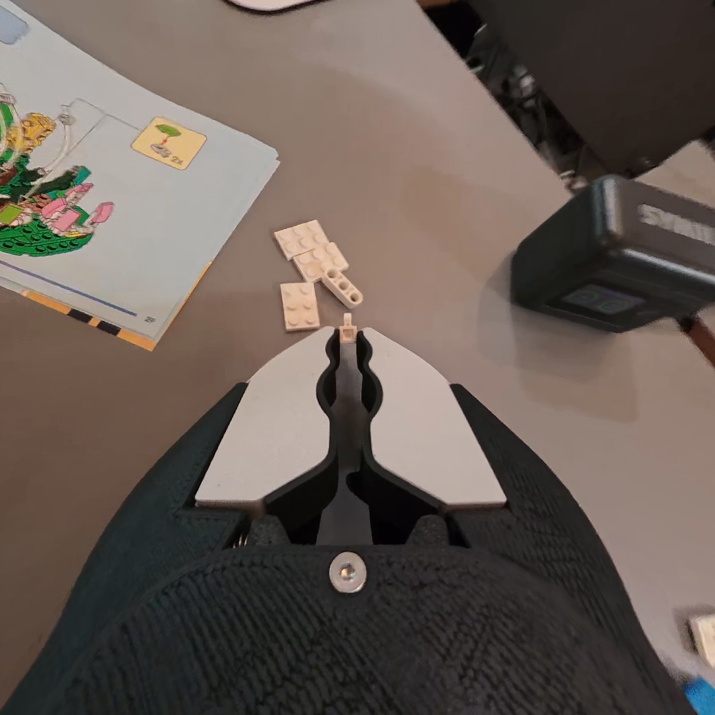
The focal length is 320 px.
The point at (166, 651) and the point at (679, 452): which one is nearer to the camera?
the point at (166, 651)

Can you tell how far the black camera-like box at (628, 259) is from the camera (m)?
0.137 m

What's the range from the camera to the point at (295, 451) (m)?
0.075 m

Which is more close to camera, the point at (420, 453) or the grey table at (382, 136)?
the point at (420, 453)

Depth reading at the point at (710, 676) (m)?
0.151 m

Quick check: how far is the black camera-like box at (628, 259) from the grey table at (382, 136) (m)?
0.156 m

